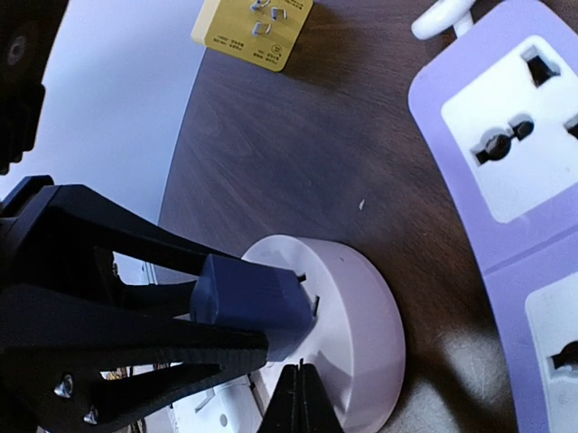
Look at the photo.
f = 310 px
**What's the camera's distance to the surface at (84,43)?**
In this image, the depth of the surface at (84,43) is roughly 32.5 cm.

**What's the camera's distance to the surface at (329,387)?**
In this image, the depth of the surface at (329,387) is roughly 8.7 cm.

**What's the camera's distance to the surface at (438,278)?**
In this image, the depth of the surface at (438,278) is roughly 9.6 cm.

**What's the camera's distance to the surface at (28,158)?**
In this image, the depth of the surface at (28,158) is roughly 35.8 cm.

**What's the camera's distance to the surface at (337,286)?**
In this image, the depth of the surface at (337,286) is roughly 9.6 cm.

**What's the camera's distance to the surface at (43,121)?**
In this image, the depth of the surface at (43,121) is roughly 34.7 cm.

